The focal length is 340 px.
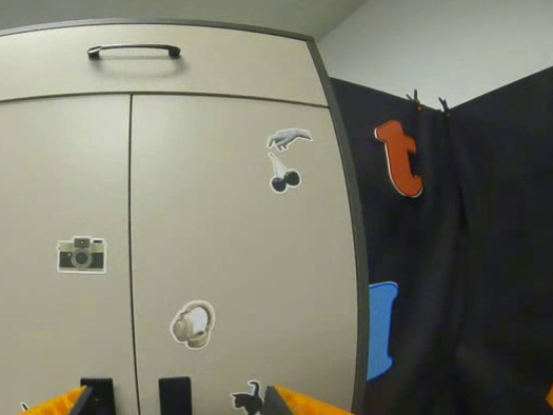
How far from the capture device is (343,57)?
1.94 metres

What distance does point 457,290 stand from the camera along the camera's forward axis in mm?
696

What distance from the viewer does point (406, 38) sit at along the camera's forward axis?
5.236 ft

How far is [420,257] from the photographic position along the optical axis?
0.69 metres

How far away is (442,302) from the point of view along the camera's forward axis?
26.80 inches

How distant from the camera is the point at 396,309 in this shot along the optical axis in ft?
2.12

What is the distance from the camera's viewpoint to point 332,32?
1.91m

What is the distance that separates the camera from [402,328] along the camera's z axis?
0.64 m

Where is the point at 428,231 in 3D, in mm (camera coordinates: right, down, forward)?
(352, 49, 717)

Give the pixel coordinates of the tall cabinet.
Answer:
[138, 301]

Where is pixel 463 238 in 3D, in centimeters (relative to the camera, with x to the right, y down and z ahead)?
(46.9, 6.7, 73.7)
